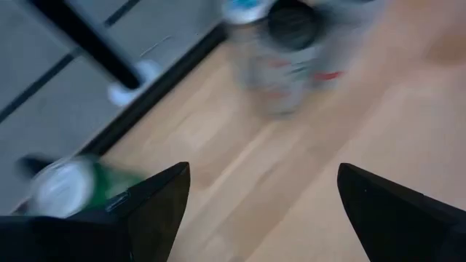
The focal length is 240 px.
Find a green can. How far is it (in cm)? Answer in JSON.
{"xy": [75, 185], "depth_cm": 20.7}
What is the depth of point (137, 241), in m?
0.065
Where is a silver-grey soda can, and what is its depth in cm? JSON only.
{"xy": [290, 46], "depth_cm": 18.7}
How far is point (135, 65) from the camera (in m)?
1.538
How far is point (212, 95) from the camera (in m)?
0.357
